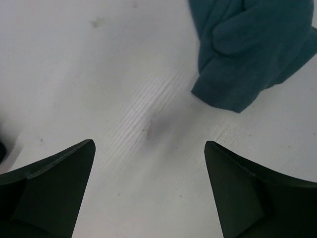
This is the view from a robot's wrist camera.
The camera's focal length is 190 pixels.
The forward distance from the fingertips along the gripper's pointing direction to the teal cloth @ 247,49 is 116 millimetres.
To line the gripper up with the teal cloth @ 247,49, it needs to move 106 millimetres right.
